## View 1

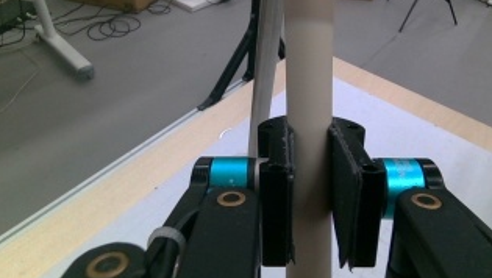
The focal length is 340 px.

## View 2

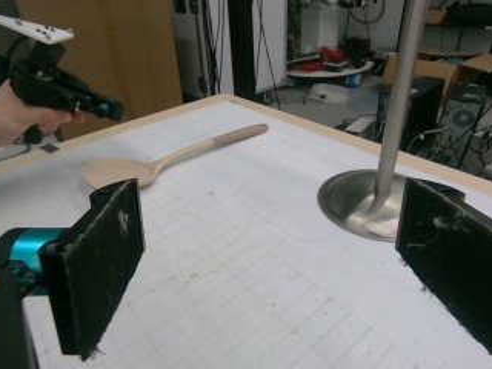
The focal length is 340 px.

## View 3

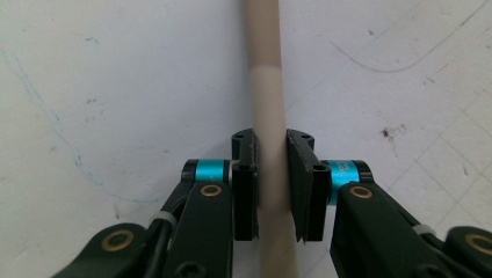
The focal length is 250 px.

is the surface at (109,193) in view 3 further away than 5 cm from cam yes
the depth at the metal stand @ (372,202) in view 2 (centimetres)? about 40.6 cm
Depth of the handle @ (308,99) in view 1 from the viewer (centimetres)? about 9.3 cm
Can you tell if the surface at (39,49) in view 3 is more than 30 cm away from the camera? no
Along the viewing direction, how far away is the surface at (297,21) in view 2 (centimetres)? about 314.7 cm
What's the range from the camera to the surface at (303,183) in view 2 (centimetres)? about 46.3 cm
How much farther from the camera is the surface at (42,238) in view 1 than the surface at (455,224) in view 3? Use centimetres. 28.7 cm
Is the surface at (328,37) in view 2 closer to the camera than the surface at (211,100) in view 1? no
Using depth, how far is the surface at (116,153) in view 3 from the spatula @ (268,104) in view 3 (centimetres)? about 7.1 cm
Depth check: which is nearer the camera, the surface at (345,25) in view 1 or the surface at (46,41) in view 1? the surface at (46,41) in view 1
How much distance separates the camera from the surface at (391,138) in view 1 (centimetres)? about 54.1 cm
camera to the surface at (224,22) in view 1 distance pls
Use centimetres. about 212.4 cm
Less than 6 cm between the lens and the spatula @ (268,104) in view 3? no
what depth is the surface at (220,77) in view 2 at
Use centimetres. about 156.8 cm
